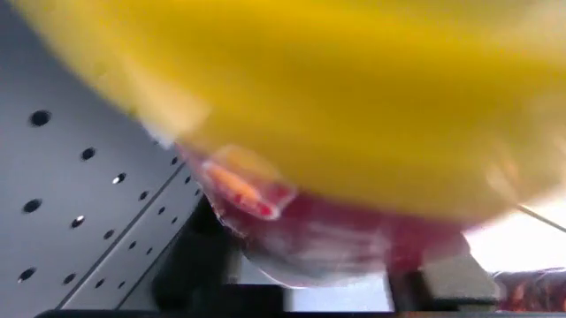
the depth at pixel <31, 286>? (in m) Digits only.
0.117

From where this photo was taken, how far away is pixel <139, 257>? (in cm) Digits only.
17.5

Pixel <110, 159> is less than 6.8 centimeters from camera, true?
No.

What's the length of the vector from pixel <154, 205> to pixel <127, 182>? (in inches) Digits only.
1.3

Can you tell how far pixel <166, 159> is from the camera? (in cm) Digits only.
15.3

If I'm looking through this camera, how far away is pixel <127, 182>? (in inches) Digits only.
5.3

